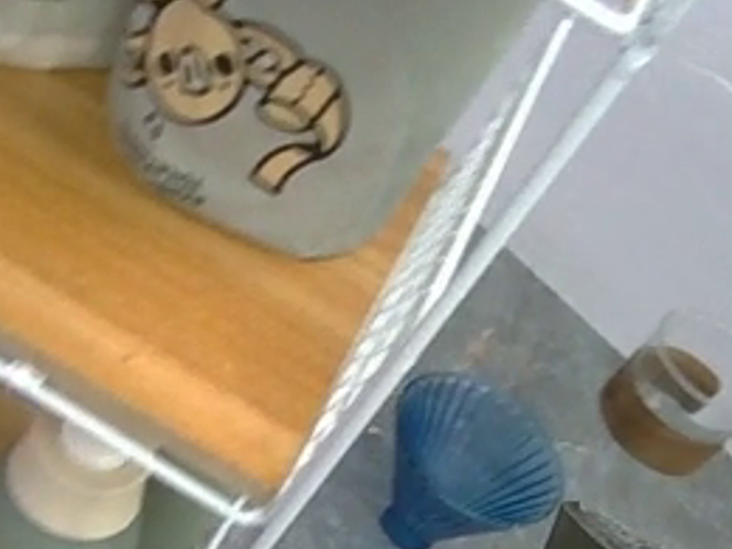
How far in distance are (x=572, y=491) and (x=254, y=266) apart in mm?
439

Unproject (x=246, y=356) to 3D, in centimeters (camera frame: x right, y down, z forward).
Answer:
(-3.4, 2.3, 33.7)

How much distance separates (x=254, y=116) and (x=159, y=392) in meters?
0.083

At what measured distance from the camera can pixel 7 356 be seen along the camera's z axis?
1.010ft

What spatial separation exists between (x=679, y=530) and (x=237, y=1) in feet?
1.797

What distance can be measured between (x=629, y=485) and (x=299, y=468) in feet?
1.633

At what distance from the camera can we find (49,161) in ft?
1.173

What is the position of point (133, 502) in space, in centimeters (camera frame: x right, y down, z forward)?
(-7.8, 7.6, 39.5)

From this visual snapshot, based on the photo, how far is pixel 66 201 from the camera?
0.349 meters

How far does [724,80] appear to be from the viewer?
32.58 inches

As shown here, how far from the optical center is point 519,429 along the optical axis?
25.35 inches

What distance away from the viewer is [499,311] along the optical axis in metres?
0.844

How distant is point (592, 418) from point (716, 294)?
13.9 centimetres

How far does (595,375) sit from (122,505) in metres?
0.507

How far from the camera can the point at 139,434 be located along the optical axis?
311 millimetres

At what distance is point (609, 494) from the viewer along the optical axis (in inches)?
30.10

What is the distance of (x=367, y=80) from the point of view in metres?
0.335

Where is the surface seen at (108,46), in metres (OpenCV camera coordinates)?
(-0.084, -0.073, 0.393)
